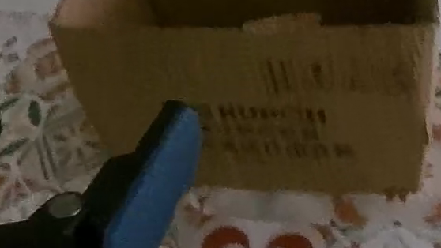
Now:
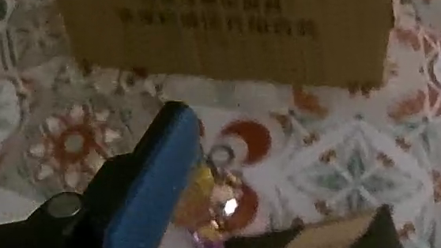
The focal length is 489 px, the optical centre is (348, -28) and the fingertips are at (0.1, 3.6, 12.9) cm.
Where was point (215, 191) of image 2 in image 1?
out of view
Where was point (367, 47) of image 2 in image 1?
[403, 163]
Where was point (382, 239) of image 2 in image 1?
out of view
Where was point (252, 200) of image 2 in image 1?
out of view
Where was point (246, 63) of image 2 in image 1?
[285, 176]
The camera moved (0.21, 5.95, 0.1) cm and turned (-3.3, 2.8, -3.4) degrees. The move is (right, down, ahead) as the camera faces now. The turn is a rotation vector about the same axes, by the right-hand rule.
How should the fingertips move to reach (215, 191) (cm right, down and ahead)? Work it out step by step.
Same point in image 1: out of view, so can't triangulate
Depth by eye ≈ 23.1 cm
Right of the camera ≈ -6.9 cm
Down from the camera ≈ 11.5 cm
From the fingertips = (right, down, depth) - fingertips = (-6.9, 11.5, 23.1) - (0.1, 3.6, 12.9) = (-7.0, 7.9, 10.2) cm
Between the fingers? no
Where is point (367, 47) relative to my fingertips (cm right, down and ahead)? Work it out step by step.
Same point in image 1: (403, 163)
Lens distortion: too large to triangulate
Depth by eye ≈ 30.4 cm
Right of the camera = (x - centre x) · depth / focal length = (367 - 348) · 30.4 / 489 = 1.2 cm
Down from the camera = (y - centre y) · depth / focal length = (47 - (-28)) · 30.4 / 489 = 4.7 cm
From the fingertips = (right, down, depth) - fingertips = (1.2, 4.7, 30.4) - (0.1, 3.6, 12.9) = (1.1, 1.1, 17.5) cm
Between the fingers? no
